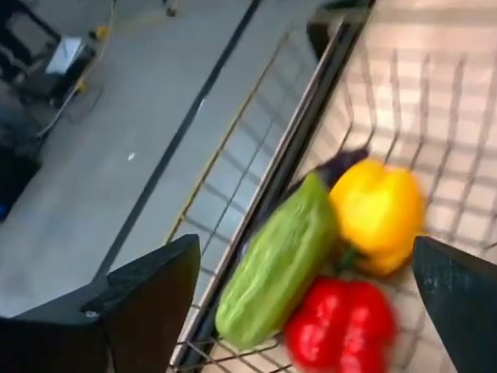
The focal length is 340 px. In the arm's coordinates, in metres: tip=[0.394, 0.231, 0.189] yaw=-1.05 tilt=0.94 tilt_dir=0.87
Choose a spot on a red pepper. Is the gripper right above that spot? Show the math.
Red pepper: pixel (344, 321)
Where the gripper would land: (383, 313)
Error right in the picture: about -0.024 m
Error up in the picture: about -0.005 m
Picture right, in the arm's axes = (cos(yaw), sin(yaw)) = (cos(-1.05), sin(-1.05)) = (0.498, -0.867)
Picture up, in the arm's axes = (-sin(yaw), cos(yaw)) = (0.867, 0.498)
Move = error right * picture right + error up * picture up = -0.024 * (0.498, -0.867) + (-0.005) * (0.867, 0.498) = (-0.016, 0.018) m
Target = tip + move = (0.394, 0.231) + (-0.016, 0.018) = (0.378, 0.249) m
Length of the move = sqrt((-0.016)^2 + 0.018^2) = 0.024 m
Lined up (within 0.02 m)? 0.024 >= 0.02, so no
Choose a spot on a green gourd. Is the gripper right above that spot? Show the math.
Green gourd: pixel (276, 258)
Where the gripper would land: (383, 313)
Error right in the picture: about -0.055 m
Error up in the picture: about 0.031 m
Picture right, in the arm's axes = (cos(yaw), sin(yaw)) = (cos(-1.05), sin(-1.05)) = (0.498, -0.867)
Picture up, in the arm's axes = (-sin(yaw), cos(yaw)) = (0.867, 0.498)
Move = error right * picture right + error up * picture up = -0.055 * (0.498, -0.867) + 0.031 * (0.867, 0.498) = (-0.001, 0.063) m
Target = tip + move = (0.394, 0.231) + (-0.001, 0.063) = (0.393, 0.294) m
Length of the move = sqrt((-0.001)^2 + 0.063^2) = 0.063 m
Lined up (within 0.02 m)? 0.063 >= 0.02, so no
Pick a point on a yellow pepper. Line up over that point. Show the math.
Yellow pepper: pixel (375, 211)
Where the gripper would land: (383, 313)
Error right in the picture: about 0.005 m, after correcting for the viewing angle (in raw pixels, the point is left of the landing spot)
Error up in the picture: about 0.070 m
Picture right, in the arm's axes = (cos(yaw), sin(yaw)) = (cos(-1.05), sin(-1.05)) = (0.498, -0.867)
Picture up, in the arm's axes = (-sin(yaw), cos(yaw)) = (0.867, 0.498)
Move = error right * picture right + error up * picture up = 0.005 * (0.498, -0.867) + 0.070 * (0.867, 0.498) = (0.063, 0.031) m
Target = tip + move = (0.394, 0.231) + (0.063, 0.031) = (0.457, 0.262) m
Length of the move = sqrt(0.063^2 + 0.031^2) = 0.070 m
Lined up before moving (within 0.02 m)? 0.070 >= 0.02, so no
